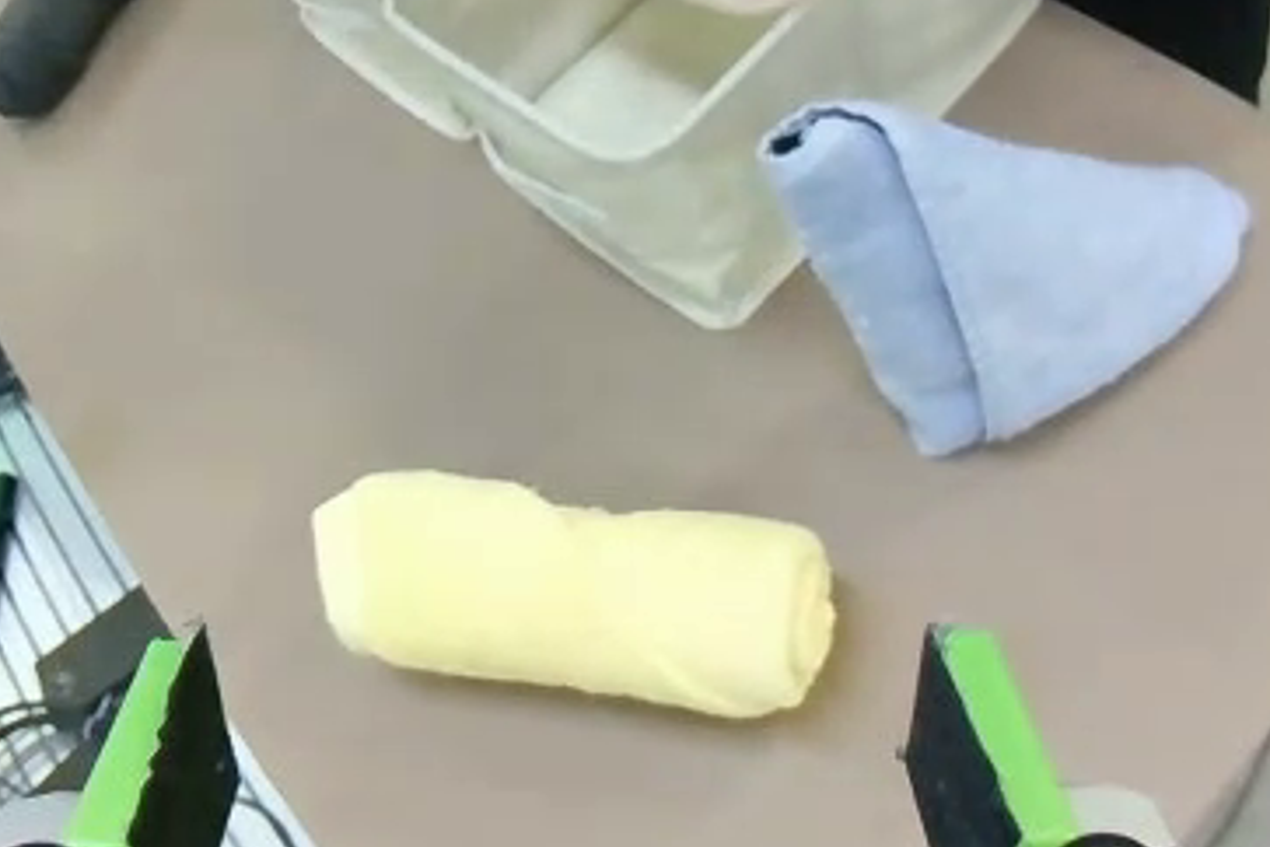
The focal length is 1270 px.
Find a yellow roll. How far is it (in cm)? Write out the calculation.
Location: (572, 593)
Edges: (558, 688), (584, 508)
Span in the image = sqrt((584 - 558)**2 + (688 - 508)**2) = 182 px
True span ~ 7.9 cm
Depth = focal length * true span / span in the image = 1270 * 7.9 / 182 = 55.1 cm
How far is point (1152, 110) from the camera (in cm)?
60.3
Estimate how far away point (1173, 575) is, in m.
0.492
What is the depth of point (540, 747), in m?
0.564
